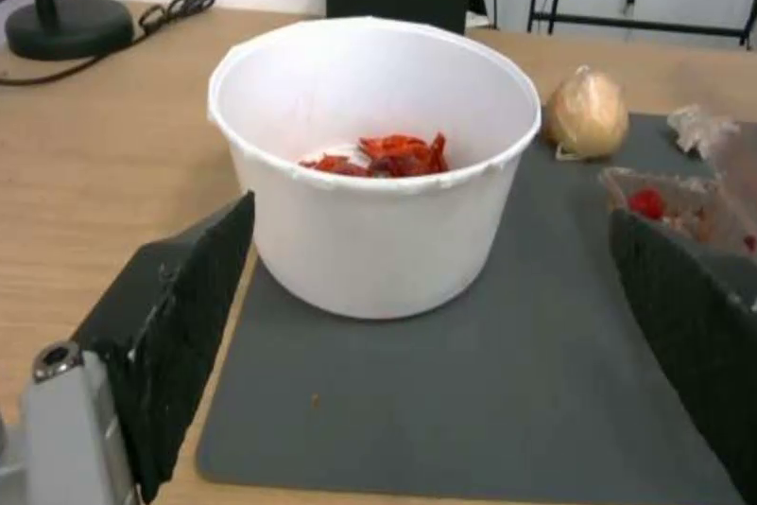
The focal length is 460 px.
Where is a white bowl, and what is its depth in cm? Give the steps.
Position in the image: (365, 247)
Endpoints: (209, 98), (500, 216)
Apparent span = sqrt((500 - 209)^2 + (216 - 98)^2) = 314 px
True span ≈ 19.0 cm
Distance from the camera = focal length * true span / apparent span = 460 * 19.0 / 314 = 27.8 cm
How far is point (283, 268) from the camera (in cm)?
28.9
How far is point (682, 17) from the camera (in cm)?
297.9
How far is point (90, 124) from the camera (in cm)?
45.1
